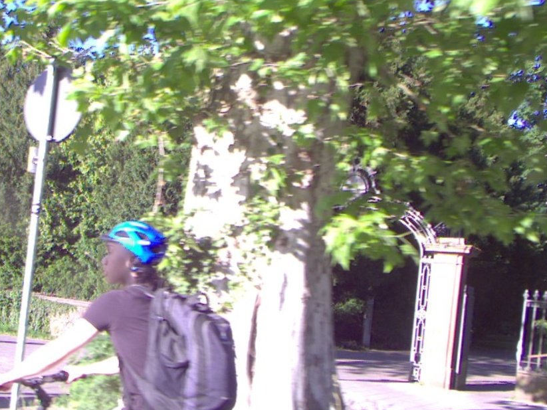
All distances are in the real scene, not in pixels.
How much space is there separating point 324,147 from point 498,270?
3250 cm

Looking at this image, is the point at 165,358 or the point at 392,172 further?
the point at 392,172

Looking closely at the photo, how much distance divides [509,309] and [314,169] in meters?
41.3

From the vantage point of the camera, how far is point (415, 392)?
1332 cm

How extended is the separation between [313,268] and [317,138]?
0.91m

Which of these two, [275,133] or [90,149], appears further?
[90,149]

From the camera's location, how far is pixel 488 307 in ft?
137

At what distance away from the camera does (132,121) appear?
4.64m

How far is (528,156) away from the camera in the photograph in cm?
543

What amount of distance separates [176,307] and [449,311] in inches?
533

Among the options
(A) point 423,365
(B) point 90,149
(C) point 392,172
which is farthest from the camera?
(A) point 423,365

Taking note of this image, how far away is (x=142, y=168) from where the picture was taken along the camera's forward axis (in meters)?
23.1

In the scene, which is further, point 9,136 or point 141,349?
point 9,136

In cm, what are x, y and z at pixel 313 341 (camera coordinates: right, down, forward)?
(29, 97, 487)

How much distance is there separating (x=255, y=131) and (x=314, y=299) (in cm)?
129

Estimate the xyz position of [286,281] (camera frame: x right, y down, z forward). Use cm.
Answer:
(8, 53, 476)

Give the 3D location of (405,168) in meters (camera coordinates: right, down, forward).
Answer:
(0.88, -0.22, 4.81)

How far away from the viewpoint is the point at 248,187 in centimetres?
499

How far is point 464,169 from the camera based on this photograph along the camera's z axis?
5.05m

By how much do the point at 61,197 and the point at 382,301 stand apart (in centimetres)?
1567

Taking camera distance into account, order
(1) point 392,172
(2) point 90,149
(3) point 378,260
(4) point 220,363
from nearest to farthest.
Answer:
(4) point 220,363 < (3) point 378,260 < (1) point 392,172 < (2) point 90,149

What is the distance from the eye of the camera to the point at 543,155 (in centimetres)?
528

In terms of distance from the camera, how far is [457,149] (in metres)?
5.46
